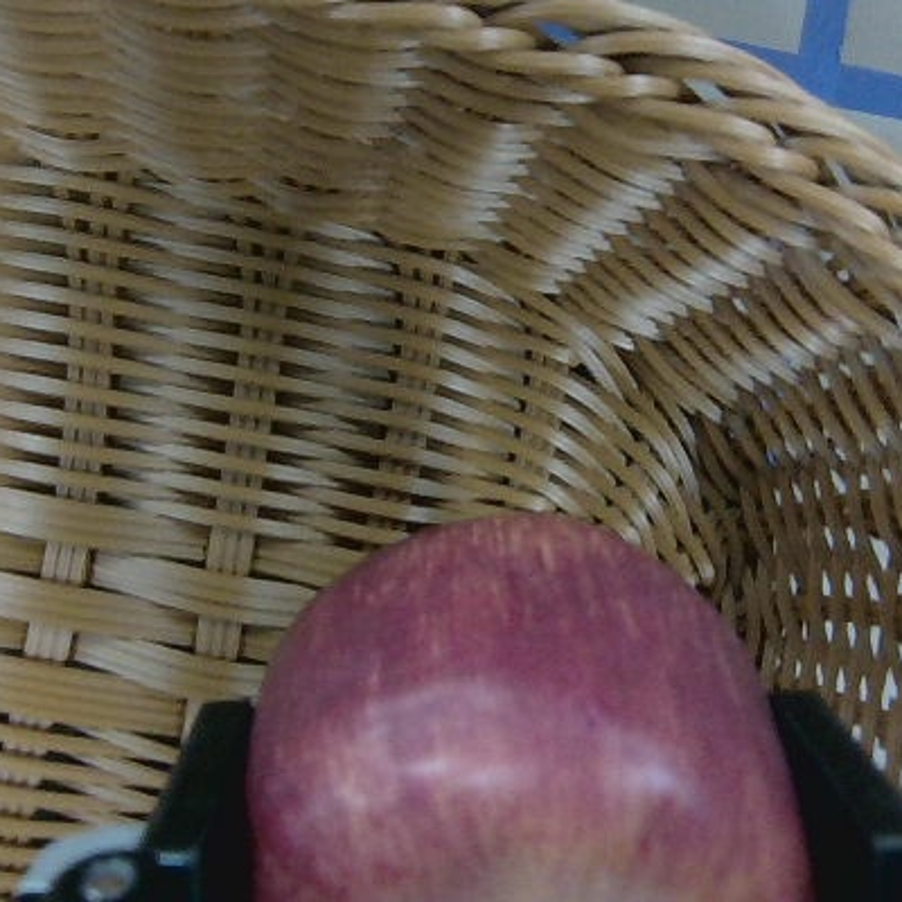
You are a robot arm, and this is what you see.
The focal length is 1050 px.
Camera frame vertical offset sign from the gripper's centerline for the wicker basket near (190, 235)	up
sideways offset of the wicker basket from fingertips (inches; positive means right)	-2
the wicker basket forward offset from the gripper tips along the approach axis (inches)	2
